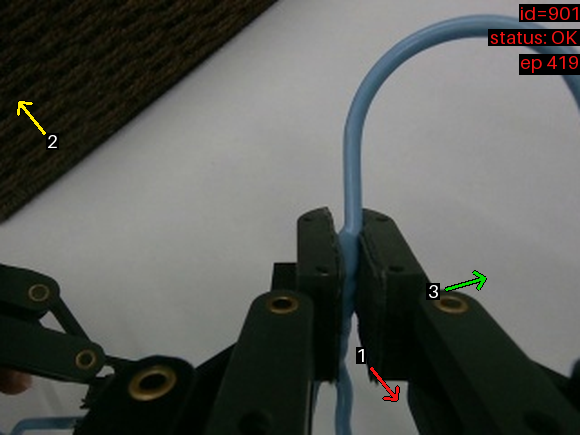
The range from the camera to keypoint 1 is 145 mm.
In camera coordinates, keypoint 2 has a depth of 246 mm.
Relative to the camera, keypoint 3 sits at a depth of 157 mm.
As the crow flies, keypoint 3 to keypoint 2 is 277 mm.
